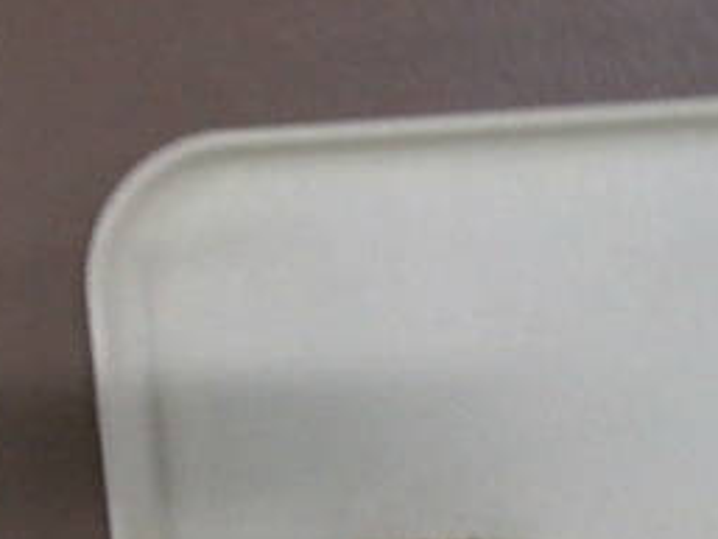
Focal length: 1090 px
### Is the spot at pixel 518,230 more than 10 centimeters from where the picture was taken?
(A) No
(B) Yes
B

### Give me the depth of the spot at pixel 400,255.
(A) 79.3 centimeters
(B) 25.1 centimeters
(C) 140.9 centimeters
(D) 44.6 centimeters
B

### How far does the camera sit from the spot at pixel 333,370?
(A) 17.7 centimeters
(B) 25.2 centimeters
B

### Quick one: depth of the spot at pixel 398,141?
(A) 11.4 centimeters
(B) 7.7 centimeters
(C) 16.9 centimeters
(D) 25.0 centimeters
D

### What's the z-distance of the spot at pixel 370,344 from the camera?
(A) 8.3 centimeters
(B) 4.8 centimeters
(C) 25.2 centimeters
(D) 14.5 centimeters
C

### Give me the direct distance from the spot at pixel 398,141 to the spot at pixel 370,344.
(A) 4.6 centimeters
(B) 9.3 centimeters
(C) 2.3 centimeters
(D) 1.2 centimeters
A

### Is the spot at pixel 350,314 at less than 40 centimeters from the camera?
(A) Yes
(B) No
A

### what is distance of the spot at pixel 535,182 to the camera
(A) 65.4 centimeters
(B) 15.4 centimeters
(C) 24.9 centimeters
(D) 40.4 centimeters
C

